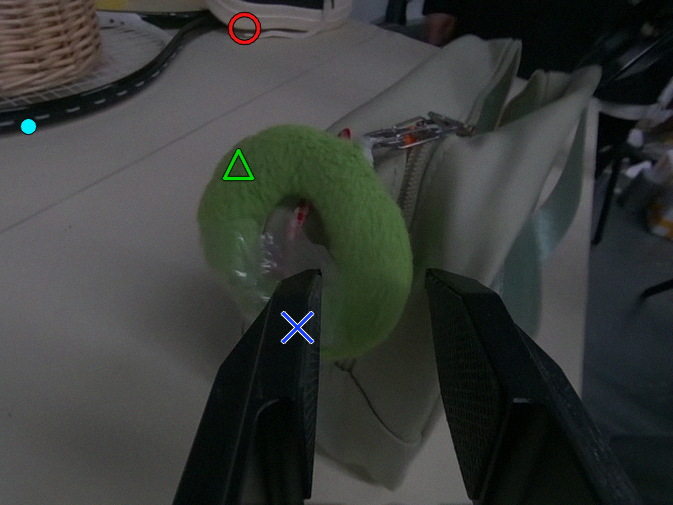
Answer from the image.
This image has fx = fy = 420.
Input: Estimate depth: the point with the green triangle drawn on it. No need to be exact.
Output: 11 cm
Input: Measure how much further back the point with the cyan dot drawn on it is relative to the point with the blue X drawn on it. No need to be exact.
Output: 28 cm
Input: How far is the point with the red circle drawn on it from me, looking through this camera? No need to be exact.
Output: 58 cm
